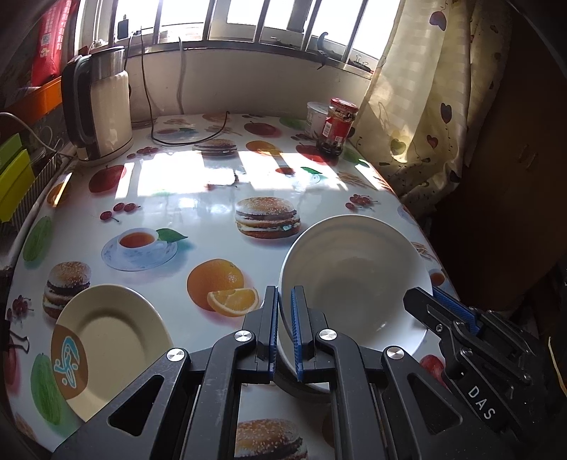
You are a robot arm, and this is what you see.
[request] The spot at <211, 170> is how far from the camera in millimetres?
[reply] 356 millimeters
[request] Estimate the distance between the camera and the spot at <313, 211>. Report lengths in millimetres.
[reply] 340 millimeters
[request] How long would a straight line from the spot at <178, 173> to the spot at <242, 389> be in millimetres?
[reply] 336 millimeters
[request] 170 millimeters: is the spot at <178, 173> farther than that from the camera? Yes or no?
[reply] yes
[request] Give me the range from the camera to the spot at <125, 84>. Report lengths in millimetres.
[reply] 265 millimeters
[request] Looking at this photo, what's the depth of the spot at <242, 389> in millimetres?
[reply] 166 millimeters
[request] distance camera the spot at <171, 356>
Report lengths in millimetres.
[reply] 62 millimeters
